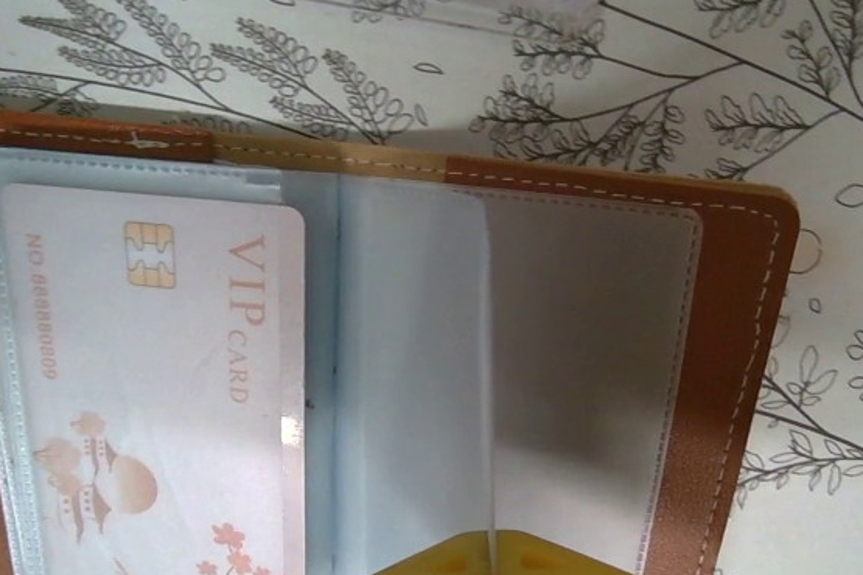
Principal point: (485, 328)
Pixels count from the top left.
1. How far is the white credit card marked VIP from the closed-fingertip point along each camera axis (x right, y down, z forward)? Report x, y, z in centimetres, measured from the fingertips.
(-6.2, -2.1, 1.8)
